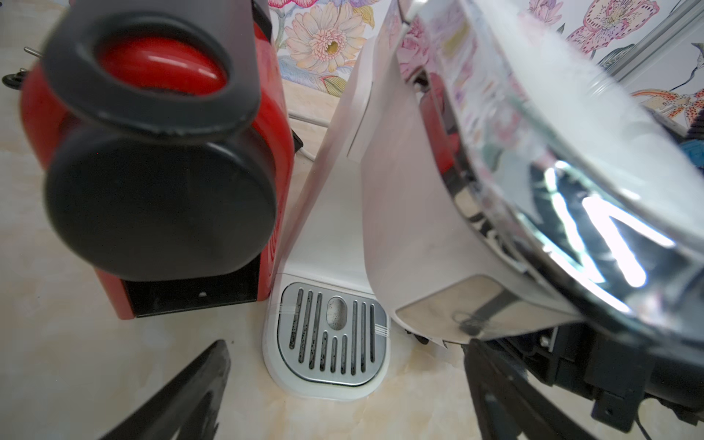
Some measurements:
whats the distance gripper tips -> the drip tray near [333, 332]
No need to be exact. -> 13 centimeters
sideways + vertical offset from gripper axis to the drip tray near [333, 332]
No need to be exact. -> left: 1 centimeter and down: 9 centimeters
